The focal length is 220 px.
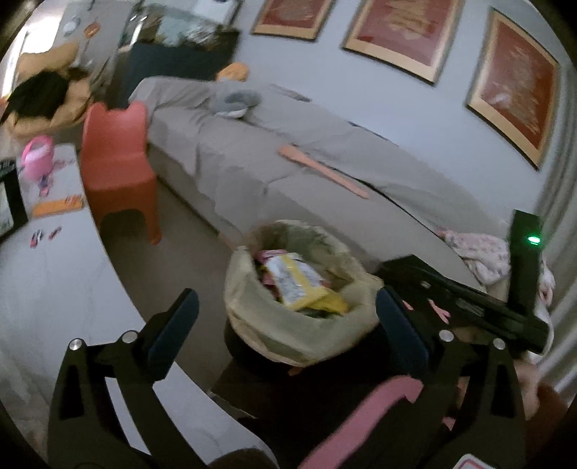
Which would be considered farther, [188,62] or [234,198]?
[188,62]

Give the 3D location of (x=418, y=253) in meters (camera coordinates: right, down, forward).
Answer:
(0.469, 0.083, 0.683)

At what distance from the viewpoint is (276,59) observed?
4.650 feet

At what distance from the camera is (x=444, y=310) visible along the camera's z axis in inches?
15.32

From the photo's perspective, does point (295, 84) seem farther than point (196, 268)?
Yes

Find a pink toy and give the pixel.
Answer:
(38, 158)

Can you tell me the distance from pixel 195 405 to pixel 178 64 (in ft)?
6.37

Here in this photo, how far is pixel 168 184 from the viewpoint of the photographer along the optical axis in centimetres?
116.1

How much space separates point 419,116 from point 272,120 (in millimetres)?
960

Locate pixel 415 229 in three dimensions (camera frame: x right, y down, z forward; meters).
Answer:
(0.570, -0.003, 0.860)

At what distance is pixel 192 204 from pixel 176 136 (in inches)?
14.46

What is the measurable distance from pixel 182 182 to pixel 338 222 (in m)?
0.82

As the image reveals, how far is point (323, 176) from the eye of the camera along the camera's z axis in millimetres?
948

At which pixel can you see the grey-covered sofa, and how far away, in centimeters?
(288, 180), 81.9 centimeters

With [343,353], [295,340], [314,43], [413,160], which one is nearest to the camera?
[295,340]

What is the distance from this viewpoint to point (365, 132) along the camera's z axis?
43.46 inches

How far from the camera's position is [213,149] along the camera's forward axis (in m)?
0.85

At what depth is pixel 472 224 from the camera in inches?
34.80

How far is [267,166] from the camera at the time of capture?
856 mm
